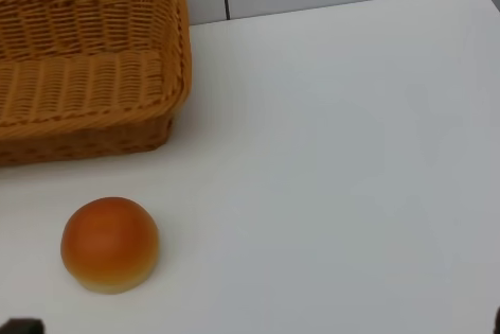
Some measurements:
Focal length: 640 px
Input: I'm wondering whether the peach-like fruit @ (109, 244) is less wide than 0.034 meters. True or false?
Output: false
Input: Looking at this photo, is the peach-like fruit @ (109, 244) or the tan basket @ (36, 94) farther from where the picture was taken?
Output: The tan basket is the farther one.
